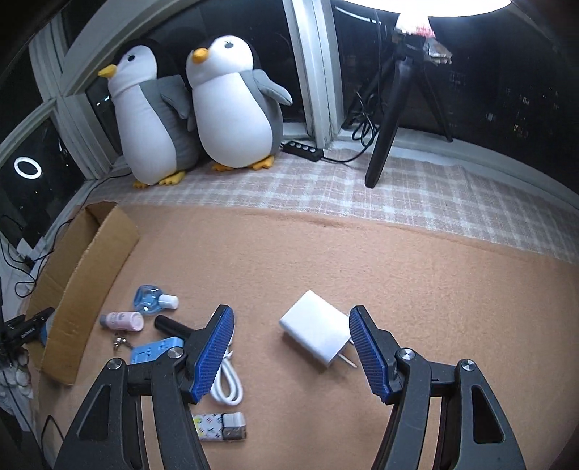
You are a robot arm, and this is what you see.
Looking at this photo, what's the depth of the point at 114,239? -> 8.9 inches
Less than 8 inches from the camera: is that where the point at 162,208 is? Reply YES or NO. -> NO
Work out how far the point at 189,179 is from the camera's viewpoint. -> 13.5 inches
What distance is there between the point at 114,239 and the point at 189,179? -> 6.7 inches
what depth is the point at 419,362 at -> 2.6 inches
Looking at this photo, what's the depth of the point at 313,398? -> 5.3 inches
